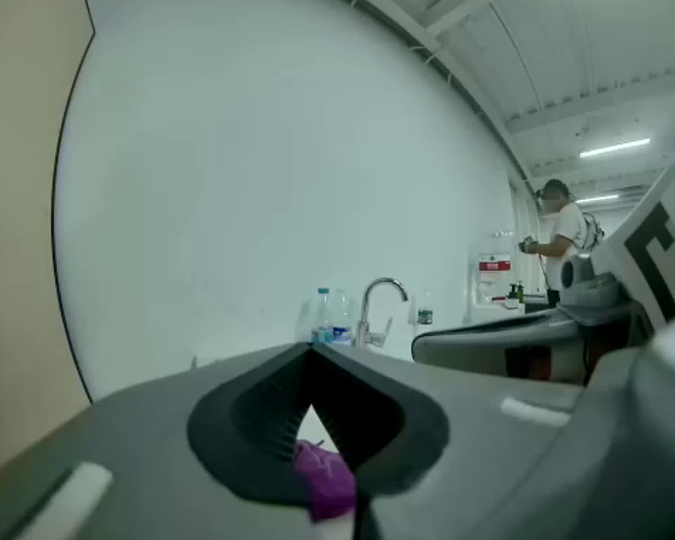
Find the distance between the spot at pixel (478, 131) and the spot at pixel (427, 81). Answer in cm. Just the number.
104.5
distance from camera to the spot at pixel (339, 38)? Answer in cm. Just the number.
71.9
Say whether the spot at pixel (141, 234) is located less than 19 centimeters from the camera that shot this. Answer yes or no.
no
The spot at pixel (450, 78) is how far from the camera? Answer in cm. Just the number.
150.9
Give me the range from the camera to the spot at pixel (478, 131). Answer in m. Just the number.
1.860
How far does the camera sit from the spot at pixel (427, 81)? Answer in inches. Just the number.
48.8
